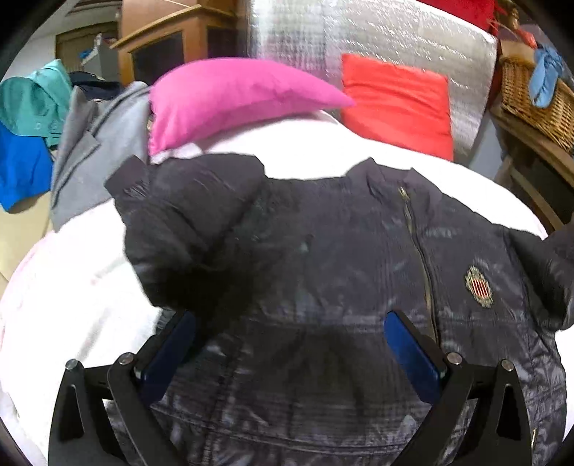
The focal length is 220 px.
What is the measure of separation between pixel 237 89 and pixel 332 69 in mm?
570

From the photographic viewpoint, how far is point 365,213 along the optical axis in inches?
10.41

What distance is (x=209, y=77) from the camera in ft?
1.000

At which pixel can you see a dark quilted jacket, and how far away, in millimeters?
(343, 251), 222 millimeters

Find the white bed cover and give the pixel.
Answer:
[70,280]

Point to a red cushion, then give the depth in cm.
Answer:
[397, 102], 55.5 cm

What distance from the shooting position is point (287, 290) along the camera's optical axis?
195mm

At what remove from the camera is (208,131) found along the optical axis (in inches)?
13.80

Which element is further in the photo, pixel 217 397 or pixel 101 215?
pixel 101 215

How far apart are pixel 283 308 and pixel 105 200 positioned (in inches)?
16.84

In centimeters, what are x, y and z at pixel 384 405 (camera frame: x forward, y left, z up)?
(11.1, -6.9, -12.0)

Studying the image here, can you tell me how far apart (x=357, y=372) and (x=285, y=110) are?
0.426 m

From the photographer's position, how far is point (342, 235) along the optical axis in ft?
0.783

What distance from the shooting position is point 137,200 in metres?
0.305

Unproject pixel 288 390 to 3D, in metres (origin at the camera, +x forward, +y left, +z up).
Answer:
(0.129, -0.001, -0.110)

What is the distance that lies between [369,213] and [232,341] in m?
0.213

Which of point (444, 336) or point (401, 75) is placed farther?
point (401, 75)

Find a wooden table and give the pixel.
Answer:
(536,171)

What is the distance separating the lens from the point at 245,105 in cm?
33.4

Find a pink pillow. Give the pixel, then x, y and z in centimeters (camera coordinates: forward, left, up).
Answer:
(230, 95), at (31.2, 9.3, 22.9)

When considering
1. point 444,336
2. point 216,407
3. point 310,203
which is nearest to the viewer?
point 216,407

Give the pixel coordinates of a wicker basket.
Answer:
(517, 86)

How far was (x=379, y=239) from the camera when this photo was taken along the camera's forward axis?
23.4 cm
